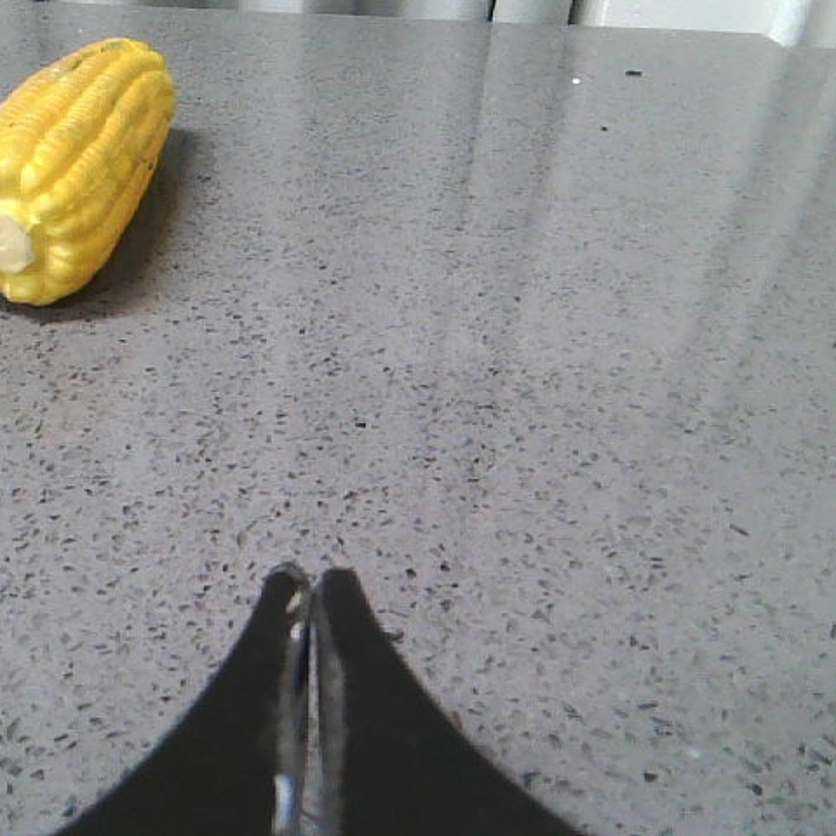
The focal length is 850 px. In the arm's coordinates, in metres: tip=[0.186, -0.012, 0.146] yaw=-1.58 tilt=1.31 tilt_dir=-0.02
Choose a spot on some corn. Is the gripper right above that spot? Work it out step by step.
Corn: pixel (56, 169)
Spot straight below the gripper: (310, 798)
Offset right in the image ≈ -0.066 m
Offset up in the image ≈ 0.148 m
Image right, in the arm's axes = (cos(yaw), sin(yaw)) = (cos(-1.58), sin(-1.58)) = (-0.009, -1.000)
Image up, in the arm's axes = (-sin(yaw), cos(yaw)) = (1.000, -0.009)
Move = offset right · image right + offset up · image up = -0.066 · (-0.009, -1.000) + 0.148 · (1.000, -0.009) = (0.149, 0.065) m
Target = tip + move = (0.186, -0.012) + (0.149, 0.065) = (0.335, 0.053) m
Length of the move = √(0.149² + 0.065²) = 0.163 m
Lined up (within 0.02 m)? 0.163 ≥ 0.02, so no
